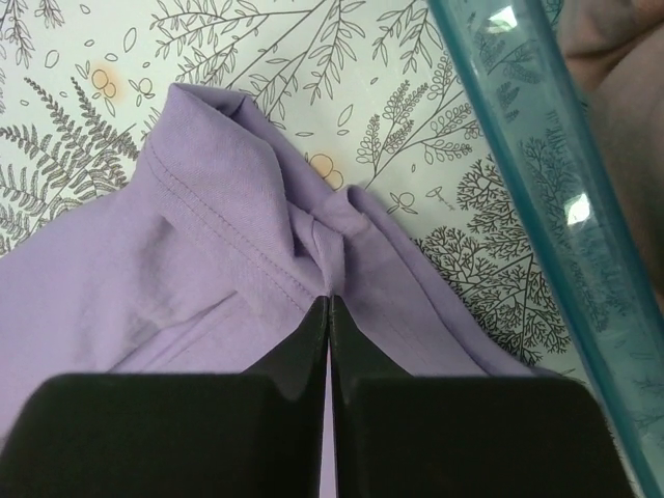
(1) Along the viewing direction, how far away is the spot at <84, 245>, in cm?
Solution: approx. 20.6 cm
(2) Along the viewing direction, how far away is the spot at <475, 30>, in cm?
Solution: approx. 6.3 cm
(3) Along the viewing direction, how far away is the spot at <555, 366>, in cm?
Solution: approx. 16.3 cm
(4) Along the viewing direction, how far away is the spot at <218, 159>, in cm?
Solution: approx. 15.2 cm
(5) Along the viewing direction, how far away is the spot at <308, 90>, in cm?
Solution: approx. 15.5 cm
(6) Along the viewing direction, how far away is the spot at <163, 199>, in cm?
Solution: approx. 16.7 cm
